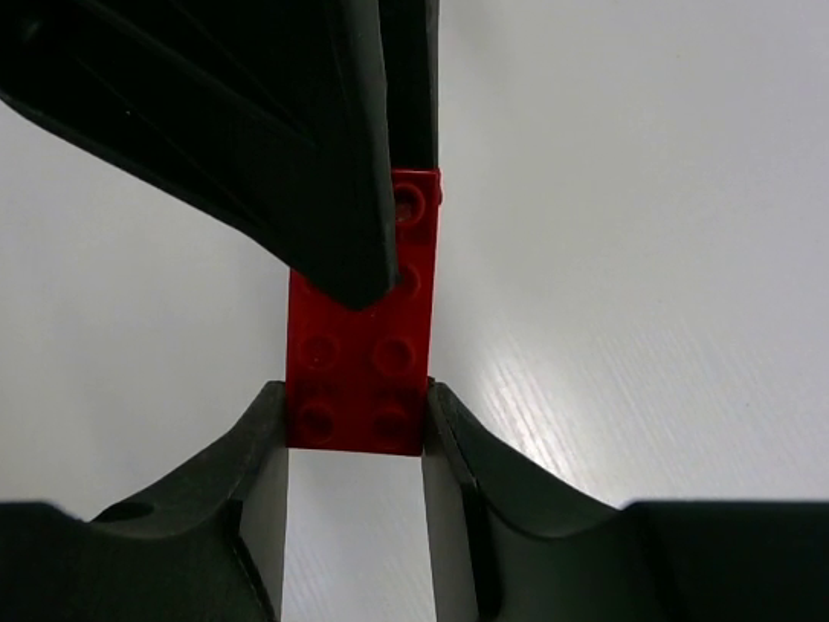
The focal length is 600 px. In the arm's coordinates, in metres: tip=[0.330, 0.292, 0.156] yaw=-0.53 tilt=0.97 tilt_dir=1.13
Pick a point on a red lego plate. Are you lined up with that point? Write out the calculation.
Red lego plate: pixel (362, 336)
Going straight down, the gripper lands at: (358, 397)
Offset right in the image ≈ 0.005 m
Offset up in the image ≈ 0.013 m
Image right, in the arm's axes = (cos(yaw), sin(yaw)) = (cos(-0.53), sin(-0.53)) = (0.863, -0.506)
Image up, in the arm's axes = (-sin(yaw), cos(yaw)) = (0.506, 0.863)
Move = offset right · image right + offset up · image up = 0.005 · (0.863, -0.506) + 0.013 · (0.506, 0.863) = (0.011, 0.009) m
Target = tip + move = (0.330, 0.292) + (0.011, 0.009) = (0.341, 0.301) m
Distance to move = √(0.011² + 0.009²) = 0.014 m
Lined up (within 0.02 m)? 0.014 < 0.02, so yes
